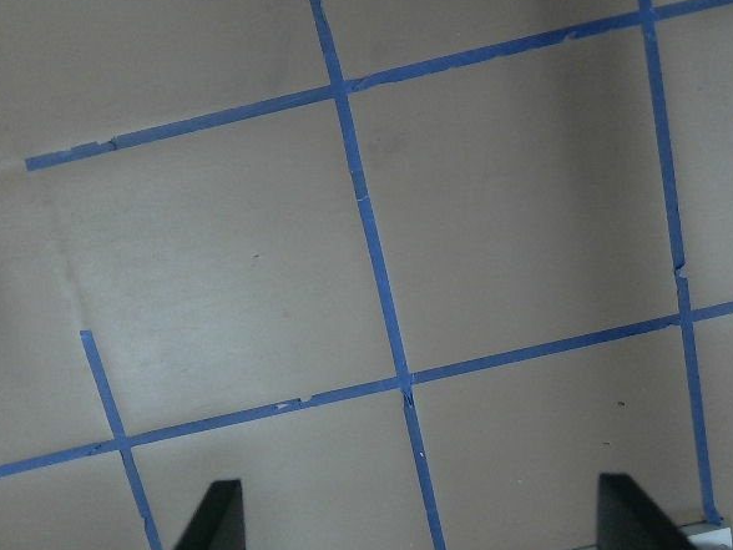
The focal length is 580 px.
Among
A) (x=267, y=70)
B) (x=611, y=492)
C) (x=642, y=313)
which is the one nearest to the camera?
(x=611, y=492)

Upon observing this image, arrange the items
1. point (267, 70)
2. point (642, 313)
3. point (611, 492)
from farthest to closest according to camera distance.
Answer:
1. point (642, 313)
2. point (267, 70)
3. point (611, 492)

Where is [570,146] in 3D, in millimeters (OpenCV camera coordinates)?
(159, -100, 447)

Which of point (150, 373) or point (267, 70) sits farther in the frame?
point (150, 373)

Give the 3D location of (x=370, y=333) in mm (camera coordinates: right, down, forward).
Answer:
(4, 48, 475)

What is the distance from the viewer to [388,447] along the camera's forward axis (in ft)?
1.620

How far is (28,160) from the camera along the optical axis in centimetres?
45.2

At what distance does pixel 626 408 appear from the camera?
486 millimetres

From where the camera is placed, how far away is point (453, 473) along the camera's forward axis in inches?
19.61

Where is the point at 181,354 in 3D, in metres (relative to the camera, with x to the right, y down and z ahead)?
(-0.153, 0.066, 0.479)

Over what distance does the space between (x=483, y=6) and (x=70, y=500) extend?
531mm

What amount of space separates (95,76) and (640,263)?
45.1cm

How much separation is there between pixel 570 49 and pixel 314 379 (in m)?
0.329

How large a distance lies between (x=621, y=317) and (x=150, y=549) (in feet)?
1.493

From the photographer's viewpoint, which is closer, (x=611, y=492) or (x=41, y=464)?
(x=611, y=492)

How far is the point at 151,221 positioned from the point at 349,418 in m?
0.228

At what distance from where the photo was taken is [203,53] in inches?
17.16

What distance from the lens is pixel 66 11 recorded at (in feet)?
1.416

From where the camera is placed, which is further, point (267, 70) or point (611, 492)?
point (267, 70)

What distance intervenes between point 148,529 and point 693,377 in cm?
48.9

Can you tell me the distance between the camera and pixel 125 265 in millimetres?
466

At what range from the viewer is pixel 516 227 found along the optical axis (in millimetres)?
459

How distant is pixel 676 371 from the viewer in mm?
480
